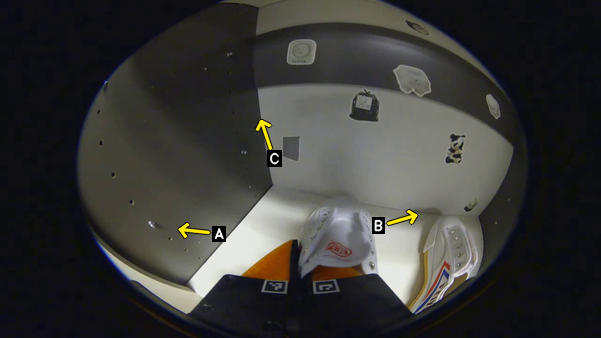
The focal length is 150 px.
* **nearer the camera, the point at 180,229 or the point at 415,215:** point at 180,229
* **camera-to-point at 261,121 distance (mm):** 213
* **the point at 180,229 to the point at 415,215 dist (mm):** 361
